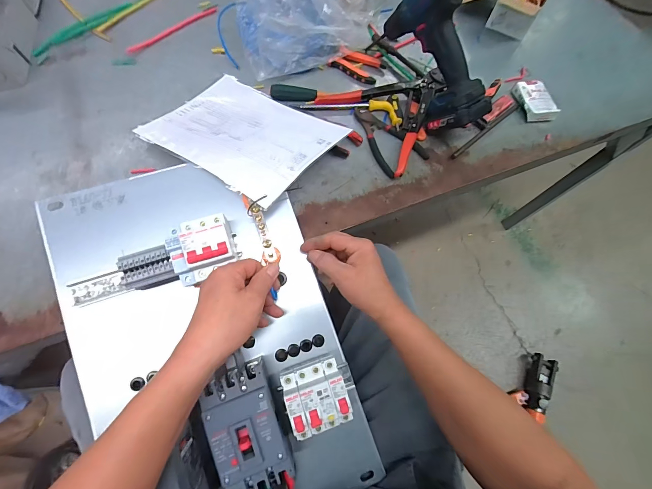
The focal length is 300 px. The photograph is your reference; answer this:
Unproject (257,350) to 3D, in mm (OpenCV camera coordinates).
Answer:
(-94, 146, 415)

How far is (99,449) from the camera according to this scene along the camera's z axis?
0.23 metres

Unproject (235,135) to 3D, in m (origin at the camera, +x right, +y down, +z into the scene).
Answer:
(-0.142, -0.171, 0.474)

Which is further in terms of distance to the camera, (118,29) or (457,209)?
(457,209)

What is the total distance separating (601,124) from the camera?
56.3 cm

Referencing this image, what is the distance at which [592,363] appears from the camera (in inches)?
42.37

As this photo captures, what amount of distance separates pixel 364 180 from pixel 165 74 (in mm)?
447

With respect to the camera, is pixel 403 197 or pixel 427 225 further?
pixel 427 225

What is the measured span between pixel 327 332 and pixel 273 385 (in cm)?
10.0

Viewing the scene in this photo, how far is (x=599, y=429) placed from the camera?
107.7 cm

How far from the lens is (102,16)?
0.63 m

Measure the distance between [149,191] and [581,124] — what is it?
2.485ft

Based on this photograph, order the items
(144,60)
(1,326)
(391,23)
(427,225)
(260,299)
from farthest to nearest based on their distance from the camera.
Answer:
(427,225), (144,60), (391,23), (1,326), (260,299)

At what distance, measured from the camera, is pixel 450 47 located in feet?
1.49

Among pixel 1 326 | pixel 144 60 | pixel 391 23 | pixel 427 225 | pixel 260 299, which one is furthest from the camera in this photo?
pixel 427 225

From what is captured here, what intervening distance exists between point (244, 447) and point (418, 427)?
0.24m

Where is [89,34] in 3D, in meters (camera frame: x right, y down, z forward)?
(-0.474, -0.421, 0.606)

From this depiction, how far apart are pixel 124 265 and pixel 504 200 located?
130.9 cm

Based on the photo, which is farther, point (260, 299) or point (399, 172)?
point (399, 172)

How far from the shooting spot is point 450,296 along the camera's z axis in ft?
3.55

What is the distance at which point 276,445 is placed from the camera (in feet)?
1.12

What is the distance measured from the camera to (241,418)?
0.34 m

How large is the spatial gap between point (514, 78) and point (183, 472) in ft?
2.71
